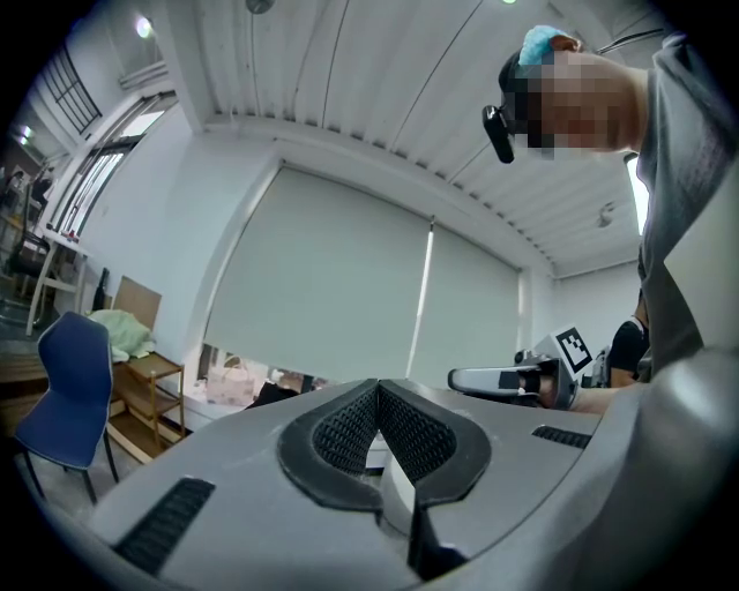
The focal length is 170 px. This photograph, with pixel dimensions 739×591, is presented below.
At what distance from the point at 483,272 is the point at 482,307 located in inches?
17.40

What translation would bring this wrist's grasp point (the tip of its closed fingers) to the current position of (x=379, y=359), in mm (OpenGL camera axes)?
(35, -496, -1298)

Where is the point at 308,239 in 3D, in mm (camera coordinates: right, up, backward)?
(-562, 472, -1416)

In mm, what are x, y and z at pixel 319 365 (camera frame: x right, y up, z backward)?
(-426, -554, -1267)

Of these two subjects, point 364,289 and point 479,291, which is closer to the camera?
point 364,289

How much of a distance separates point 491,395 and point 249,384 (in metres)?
1.462

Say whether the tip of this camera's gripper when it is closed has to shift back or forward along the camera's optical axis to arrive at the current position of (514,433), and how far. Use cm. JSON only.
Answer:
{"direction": "back", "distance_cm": 6.5}

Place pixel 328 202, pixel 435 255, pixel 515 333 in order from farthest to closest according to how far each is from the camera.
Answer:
1. pixel 515 333
2. pixel 435 255
3. pixel 328 202

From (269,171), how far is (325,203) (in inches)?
25.54

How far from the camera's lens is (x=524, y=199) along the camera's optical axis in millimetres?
1434

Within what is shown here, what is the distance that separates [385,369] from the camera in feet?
4.607

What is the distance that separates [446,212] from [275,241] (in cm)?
174.8

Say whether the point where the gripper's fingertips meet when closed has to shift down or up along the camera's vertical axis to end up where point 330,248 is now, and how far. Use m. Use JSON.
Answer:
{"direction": "up", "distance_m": 0.446}

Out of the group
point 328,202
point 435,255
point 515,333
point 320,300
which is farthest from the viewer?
point 515,333

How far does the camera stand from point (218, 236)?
1.008 metres

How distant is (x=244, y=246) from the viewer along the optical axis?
4.080 feet

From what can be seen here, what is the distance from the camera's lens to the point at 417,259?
1689 millimetres

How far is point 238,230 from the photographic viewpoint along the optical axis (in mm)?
1202

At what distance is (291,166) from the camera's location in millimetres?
1474

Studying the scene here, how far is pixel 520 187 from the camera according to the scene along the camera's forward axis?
134.2cm

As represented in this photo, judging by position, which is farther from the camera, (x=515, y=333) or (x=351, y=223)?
(x=515, y=333)

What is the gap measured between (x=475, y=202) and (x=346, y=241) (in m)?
1.536

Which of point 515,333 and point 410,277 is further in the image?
point 515,333

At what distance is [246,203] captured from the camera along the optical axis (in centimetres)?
118.5

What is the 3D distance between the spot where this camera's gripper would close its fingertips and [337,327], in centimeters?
130.2

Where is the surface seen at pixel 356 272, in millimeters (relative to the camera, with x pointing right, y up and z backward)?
(-154, 182, -1484)

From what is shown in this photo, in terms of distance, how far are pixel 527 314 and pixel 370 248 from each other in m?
2.295
